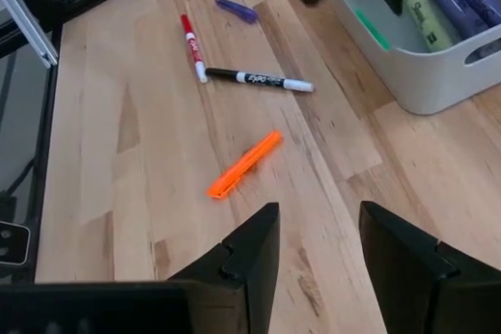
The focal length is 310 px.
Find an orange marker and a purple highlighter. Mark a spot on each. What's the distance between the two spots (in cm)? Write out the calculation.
Orange marker: at (228, 180), depth ≈ 28.7 cm
Purple highlighter: at (245, 13), depth ≈ 39.9 cm
Gap in the image plane ≈ 20.6 cm
Depth gap = 39.9 - 28.7 = 11.2 cm
Total distance = √(gap in the image plane² + depth gap²) = √(20.6² + 11.2²) = 23.4 cm
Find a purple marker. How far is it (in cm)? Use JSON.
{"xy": [494, 13], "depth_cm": 26.8}
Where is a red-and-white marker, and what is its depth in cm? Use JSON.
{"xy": [201, 69], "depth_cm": 37.0}
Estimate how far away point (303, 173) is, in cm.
27.8
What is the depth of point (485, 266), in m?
0.062
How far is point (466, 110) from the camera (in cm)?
25.9
